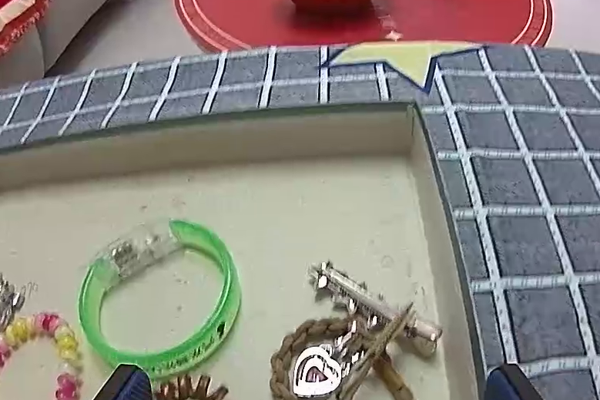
Is the silver heart charm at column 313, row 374 narrow enough for the robot's fingers, which open to 4 centimetres?

yes

Camera directions only: what left/right, up/down and forward/back move takes the tray at column 300, row 189 to the silver heart charm at column 313, row 374?

right by 0.7 centimetres, down by 7.8 centimetres and back by 6.6 centimetres

